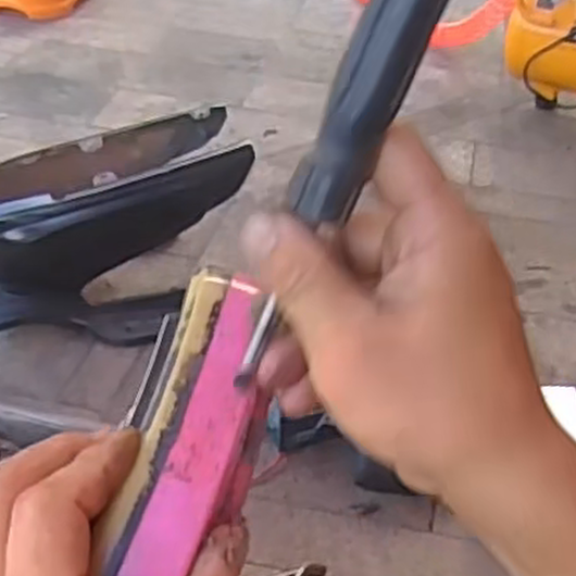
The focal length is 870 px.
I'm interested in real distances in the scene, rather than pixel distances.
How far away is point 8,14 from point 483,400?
7.120ft

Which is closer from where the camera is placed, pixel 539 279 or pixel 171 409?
pixel 171 409

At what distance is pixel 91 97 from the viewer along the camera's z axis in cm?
188.5

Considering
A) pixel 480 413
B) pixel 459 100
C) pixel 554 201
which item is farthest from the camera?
pixel 459 100

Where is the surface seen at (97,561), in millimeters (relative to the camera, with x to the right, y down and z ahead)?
(-59, 84, 268)

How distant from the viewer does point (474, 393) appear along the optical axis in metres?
0.252

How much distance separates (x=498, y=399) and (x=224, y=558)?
10.2cm

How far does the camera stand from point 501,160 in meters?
1.664

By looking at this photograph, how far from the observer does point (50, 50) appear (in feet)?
6.658

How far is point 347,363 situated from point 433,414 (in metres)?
0.029

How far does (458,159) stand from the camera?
1642 millimetres

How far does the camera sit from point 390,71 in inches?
9.98

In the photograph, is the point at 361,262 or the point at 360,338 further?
the point at 361,262

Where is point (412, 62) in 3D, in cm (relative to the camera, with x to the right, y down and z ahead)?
(3.6, -6.5, 25.5)

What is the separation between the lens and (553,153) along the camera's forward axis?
1.745 m

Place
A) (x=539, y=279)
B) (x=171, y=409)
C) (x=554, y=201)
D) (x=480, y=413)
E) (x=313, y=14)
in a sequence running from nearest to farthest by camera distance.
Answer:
(x=480, y=413)
(x=171, y=409)
(x=539, y=279)
(x=554, y=201)
(x=313, y=14)

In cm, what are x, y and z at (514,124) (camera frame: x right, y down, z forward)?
(46.8, -33.7, 180.5)

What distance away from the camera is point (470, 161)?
5.406 ft

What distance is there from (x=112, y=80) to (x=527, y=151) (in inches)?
36.01

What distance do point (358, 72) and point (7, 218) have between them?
109.7 centimetres

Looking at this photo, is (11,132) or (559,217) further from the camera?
(11,132)

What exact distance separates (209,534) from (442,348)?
9.8 centimetres

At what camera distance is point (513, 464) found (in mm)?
250
